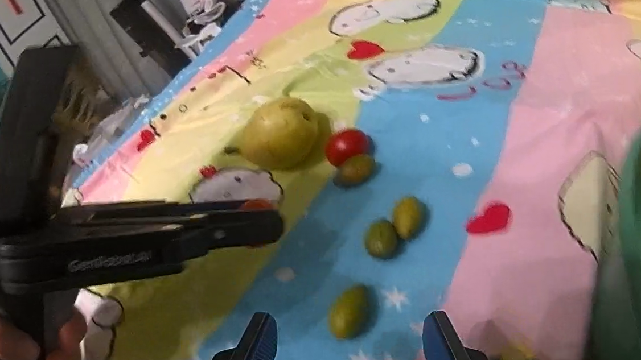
<question>0.4 inches: is the yellow-green fruit at (409,212) wider than that?</question>
<answer>yep</answer>
